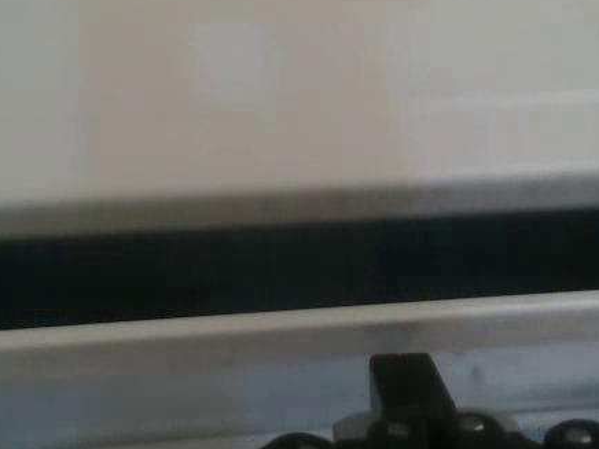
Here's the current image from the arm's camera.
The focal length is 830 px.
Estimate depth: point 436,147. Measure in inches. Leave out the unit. 7.6
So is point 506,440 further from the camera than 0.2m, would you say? no
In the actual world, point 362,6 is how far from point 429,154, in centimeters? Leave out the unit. 4.6
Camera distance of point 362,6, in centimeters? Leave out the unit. 21.3
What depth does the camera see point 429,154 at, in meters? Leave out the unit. 0.192
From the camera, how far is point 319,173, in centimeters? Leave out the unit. 18.7
